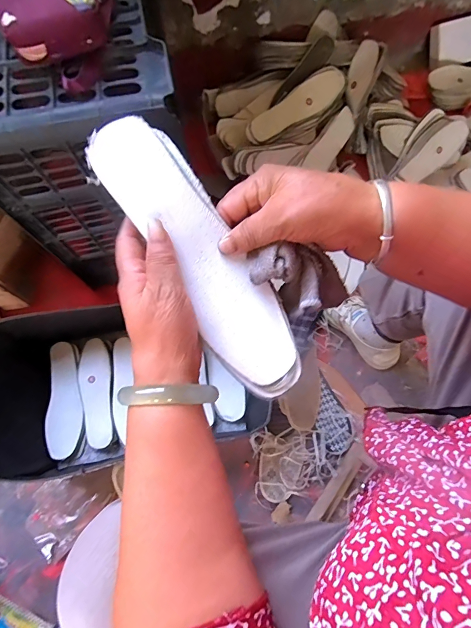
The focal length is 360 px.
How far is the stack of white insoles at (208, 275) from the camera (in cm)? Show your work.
Edges: (108, 122), (286, 392)
Physical span ≈ 25.7 cm
Apparent span = √((286 - 108)² + (392 - 122)²) = 323 px
Depth = focal length × physical span / apparent span = 360 × 25.7 / 323 = 28.6 cm
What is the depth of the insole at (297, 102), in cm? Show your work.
Edges: (250, 141), (343, 74)
Physical span ≈ 27.0 cm
Apparent span = √((343 - 250)² + (141 - 74)²) = 115 px
Depth = focal length × physical span / apparent span = 360 × 27.0 / 115 = 84.5 cm
